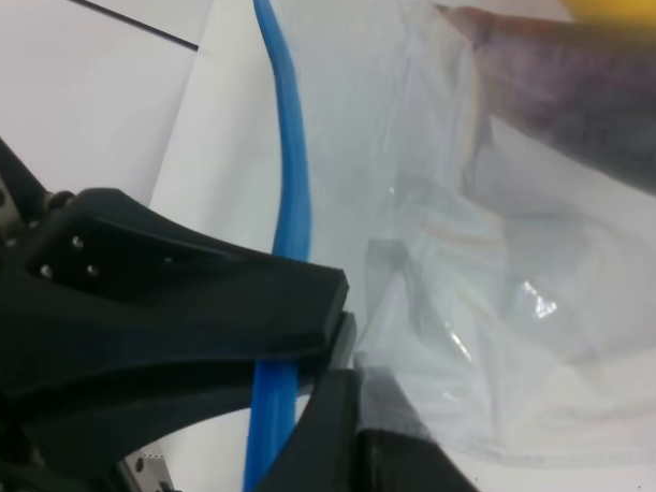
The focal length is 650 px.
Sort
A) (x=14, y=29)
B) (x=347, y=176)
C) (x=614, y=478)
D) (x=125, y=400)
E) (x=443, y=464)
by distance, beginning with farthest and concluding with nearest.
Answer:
(x=14, y=29)
(x=347, y=176)
(x=614, y=478)
(x=125, y=400)
(x=443, y=464)

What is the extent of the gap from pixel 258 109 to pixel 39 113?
0.28 m

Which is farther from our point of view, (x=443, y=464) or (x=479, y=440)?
(x=479, y=440)

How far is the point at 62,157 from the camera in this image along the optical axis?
688 mm

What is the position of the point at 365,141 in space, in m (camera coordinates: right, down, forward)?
(0.022, -0.061, 0.378)

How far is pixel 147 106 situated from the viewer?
2.255ft

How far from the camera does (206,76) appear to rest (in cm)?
61.9

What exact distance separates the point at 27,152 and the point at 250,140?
0.29 metres

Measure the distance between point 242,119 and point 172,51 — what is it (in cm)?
18.5

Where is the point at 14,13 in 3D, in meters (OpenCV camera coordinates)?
(-0.281, -0.208, 0.596)

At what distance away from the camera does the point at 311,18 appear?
1.509 ft

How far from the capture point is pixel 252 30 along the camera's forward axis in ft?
1.79

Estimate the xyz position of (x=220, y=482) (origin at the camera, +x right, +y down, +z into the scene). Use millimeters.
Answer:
(-71, 156, 435)

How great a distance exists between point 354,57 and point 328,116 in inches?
1.55

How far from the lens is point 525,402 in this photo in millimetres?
244

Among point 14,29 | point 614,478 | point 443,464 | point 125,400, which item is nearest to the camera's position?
point 443,464

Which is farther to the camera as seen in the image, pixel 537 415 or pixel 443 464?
pixel 537 415

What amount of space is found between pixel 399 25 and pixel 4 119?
450 mm

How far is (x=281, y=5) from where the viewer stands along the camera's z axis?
50.2 cm

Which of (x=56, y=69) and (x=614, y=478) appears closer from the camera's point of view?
(x=614, y=478)

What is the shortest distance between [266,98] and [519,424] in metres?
0.33

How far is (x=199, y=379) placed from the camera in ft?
0.43

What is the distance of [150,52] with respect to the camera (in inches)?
25.85
